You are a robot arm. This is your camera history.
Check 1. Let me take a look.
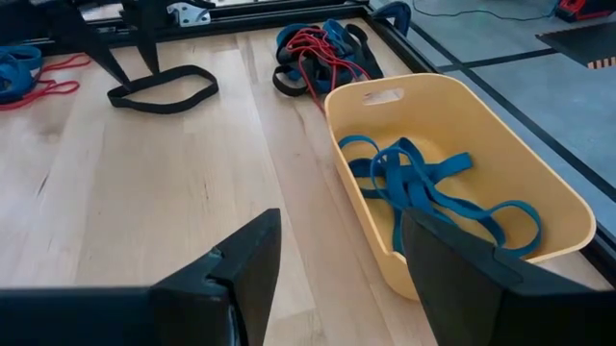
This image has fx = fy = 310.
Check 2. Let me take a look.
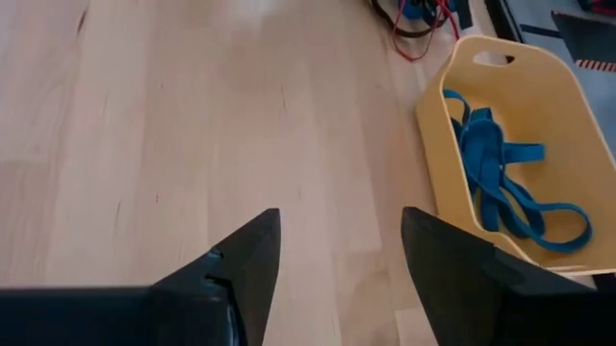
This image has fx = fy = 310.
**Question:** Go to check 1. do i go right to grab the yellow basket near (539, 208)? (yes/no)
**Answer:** yes

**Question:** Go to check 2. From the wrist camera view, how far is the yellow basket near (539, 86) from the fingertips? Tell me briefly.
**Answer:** My estimate: 32 cm.

